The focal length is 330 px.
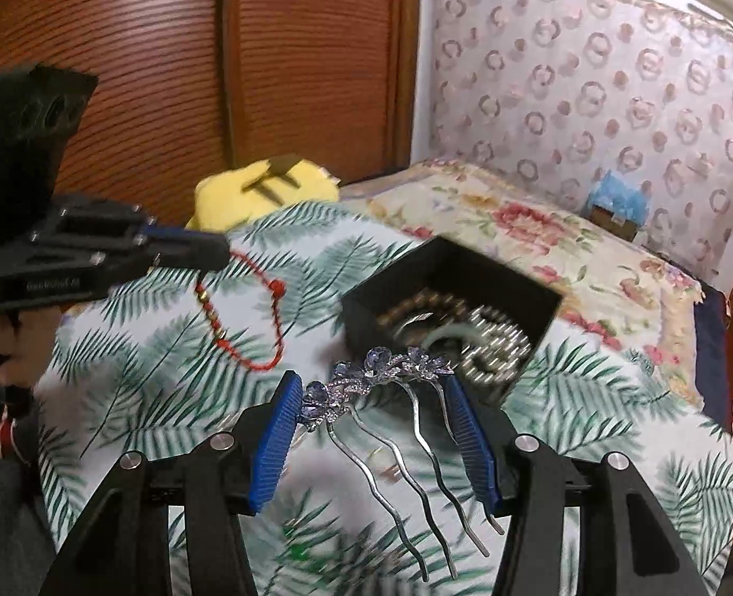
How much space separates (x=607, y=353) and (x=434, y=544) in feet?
0.75

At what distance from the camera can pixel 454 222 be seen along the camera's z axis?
3.344ft

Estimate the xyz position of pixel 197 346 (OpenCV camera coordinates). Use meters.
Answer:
(-0.153, 0.043, 0.265)

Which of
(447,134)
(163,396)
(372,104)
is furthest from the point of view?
(447,134)

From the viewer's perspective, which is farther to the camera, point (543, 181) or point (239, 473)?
point (543, 181)

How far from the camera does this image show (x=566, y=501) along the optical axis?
61mm

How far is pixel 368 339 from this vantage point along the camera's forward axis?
224 mm

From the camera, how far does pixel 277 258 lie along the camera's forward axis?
1.205ft

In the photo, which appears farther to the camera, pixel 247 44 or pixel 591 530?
pixel 247 44

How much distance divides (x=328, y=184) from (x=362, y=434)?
674 mm

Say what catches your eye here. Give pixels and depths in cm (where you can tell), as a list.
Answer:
- black box (534, 307): 24.8 cm
- red beaded necklace (250, 313)
- blue jewelled hair comb (376, 376): 12.5 cm

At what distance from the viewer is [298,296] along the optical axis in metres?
0.32

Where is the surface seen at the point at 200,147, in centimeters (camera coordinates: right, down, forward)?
(-47.5, -42.7, 76.7)

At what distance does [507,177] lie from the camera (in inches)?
74.88

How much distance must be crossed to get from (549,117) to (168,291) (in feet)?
6.79

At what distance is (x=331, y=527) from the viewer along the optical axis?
0.16 metres

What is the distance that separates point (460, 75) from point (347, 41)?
1.23 metres

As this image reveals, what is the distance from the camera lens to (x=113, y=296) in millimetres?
317
